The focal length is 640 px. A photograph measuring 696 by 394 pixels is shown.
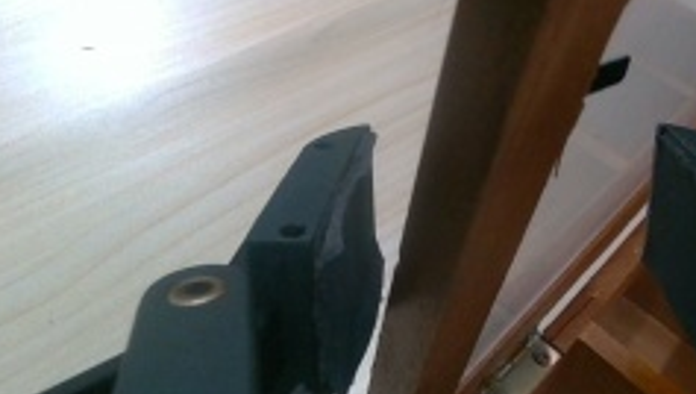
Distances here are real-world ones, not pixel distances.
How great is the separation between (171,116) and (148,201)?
4.5cm

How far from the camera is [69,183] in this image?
0.248 m

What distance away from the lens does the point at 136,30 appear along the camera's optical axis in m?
0.309

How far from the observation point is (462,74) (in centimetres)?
5.8

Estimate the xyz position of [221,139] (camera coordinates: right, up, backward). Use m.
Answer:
(-0.050, 0.024, -0.269)

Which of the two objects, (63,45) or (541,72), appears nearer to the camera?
(541,72)

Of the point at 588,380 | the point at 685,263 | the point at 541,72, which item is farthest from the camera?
the point at 588,380

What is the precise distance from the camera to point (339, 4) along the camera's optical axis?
1.123 ft

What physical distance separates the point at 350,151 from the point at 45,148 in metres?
0.195

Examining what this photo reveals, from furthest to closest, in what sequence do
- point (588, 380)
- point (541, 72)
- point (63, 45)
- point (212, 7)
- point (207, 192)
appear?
point (212, 7) → point (63, 45) → point (207, 192) → point (588, 380) → point (541, 72)

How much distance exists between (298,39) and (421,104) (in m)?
0.072

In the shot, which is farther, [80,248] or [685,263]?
[80,248]

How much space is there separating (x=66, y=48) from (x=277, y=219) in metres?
0.253

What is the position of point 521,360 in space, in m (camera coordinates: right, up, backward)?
(0.043, -0.040, -0.156)

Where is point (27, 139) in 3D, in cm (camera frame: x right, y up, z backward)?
(-11.8, 2.2, -26.0)

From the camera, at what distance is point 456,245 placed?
0.070 m

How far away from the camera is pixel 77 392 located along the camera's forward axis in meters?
0.069

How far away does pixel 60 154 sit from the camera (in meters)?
0.256

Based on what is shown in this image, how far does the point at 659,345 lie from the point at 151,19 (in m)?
0.266

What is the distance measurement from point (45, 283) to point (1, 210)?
1.41 inches

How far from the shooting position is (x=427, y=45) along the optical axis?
0.327 m

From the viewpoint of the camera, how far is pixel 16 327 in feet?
0.692

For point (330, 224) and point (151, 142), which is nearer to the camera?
point (330, 224)
